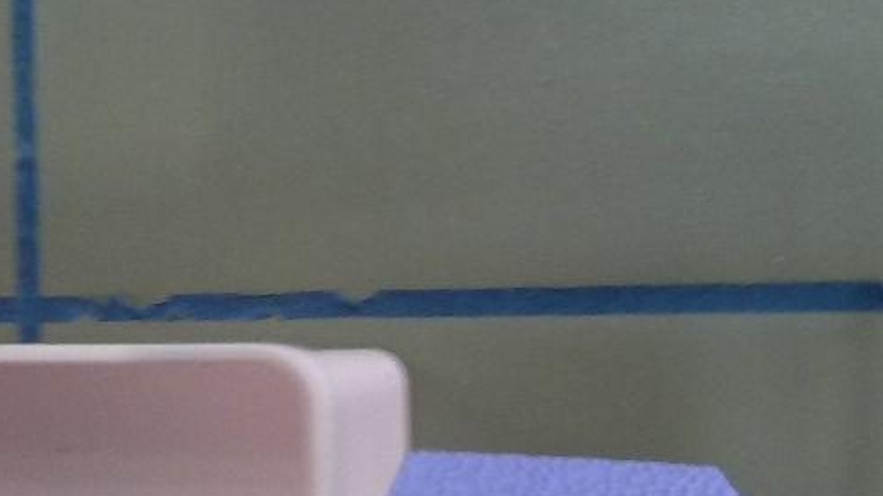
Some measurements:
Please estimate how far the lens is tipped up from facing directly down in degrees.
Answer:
13°.
